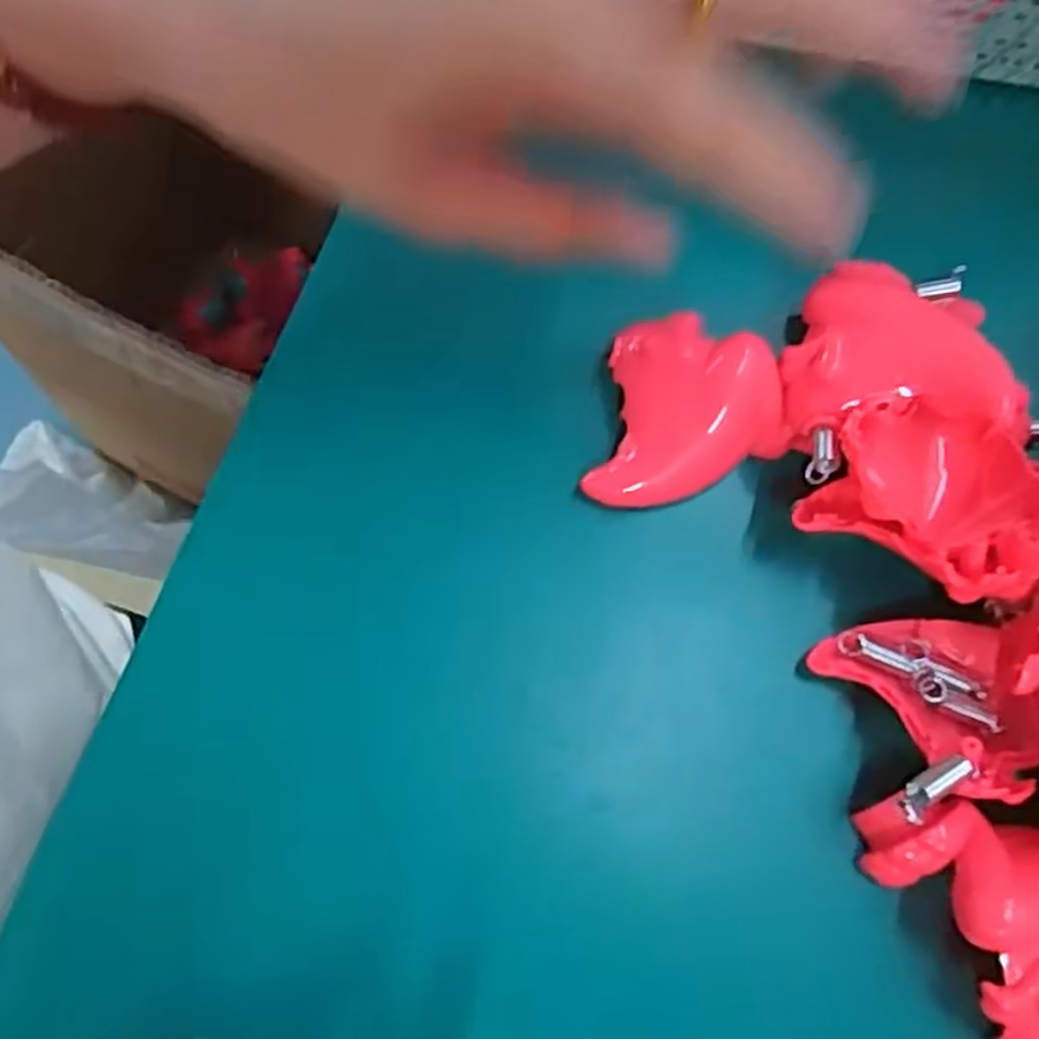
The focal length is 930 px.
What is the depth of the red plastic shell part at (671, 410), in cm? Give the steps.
Edge pixels: (581, 491), (765, 341)
Physical span ≈ 7.0 cm
Apparent span = √((765 − 581)² + (491 − 341)²) = 237 px
Distance = focal length × physical span / apparent span = 930 × 7.0 / 237 = 27.5 cm
